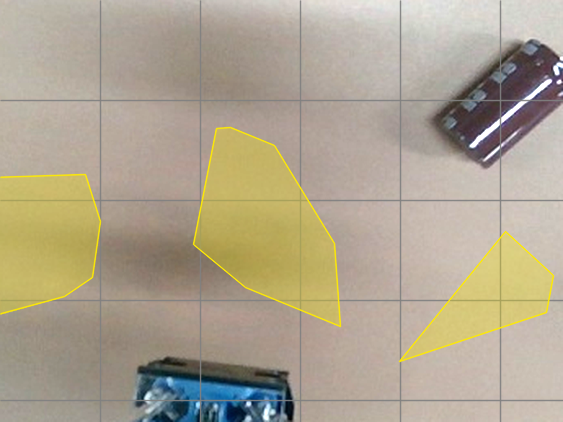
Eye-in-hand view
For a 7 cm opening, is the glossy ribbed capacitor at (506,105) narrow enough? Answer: Yes
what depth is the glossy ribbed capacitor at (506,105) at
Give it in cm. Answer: 26.6 cm
